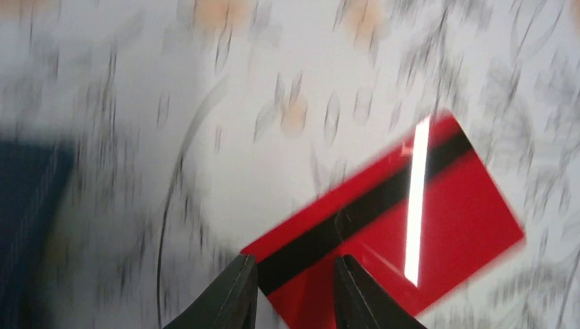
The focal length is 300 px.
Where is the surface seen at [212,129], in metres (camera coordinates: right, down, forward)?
(-0.025, -0.011, 0.094)

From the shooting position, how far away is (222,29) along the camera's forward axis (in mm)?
93

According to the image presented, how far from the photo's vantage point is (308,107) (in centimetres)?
9.6

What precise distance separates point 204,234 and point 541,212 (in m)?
0.115

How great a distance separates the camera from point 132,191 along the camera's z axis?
94mm

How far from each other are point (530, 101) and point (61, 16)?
15.4cm

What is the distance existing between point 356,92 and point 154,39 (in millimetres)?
66

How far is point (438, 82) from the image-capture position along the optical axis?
0.319 feet

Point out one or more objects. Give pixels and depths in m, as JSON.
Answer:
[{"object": "red credit card", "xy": [424, 226], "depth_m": 0.099}]

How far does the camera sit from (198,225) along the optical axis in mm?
96

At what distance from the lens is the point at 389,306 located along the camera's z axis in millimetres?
60

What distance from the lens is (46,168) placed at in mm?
88

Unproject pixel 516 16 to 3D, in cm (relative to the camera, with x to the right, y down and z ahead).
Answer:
(7.5, -4.9, 9.8)

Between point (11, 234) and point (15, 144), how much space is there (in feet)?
0.088

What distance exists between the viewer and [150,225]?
0.095 m
